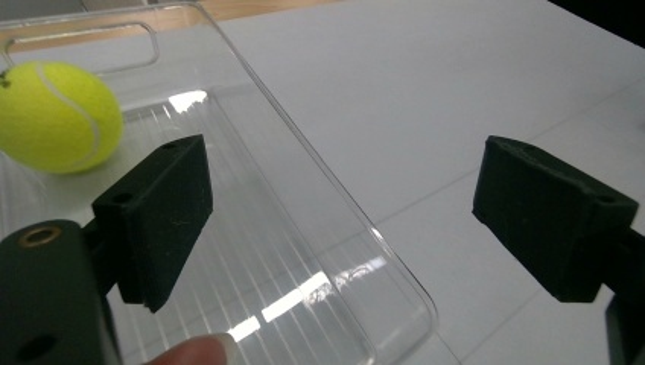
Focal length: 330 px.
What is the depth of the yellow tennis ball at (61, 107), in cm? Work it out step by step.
Real span ≈ 6.4 cm
Edge pixels: (61, 63), (61, 172)
Span in pixels = 172 - 63 = 109 px
Distance = focal length * real span / span in pixels = 330 * 6.4 / 109 = 19.4 cm
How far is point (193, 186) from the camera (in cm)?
9.0
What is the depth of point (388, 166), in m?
0.261
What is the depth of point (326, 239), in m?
0.211
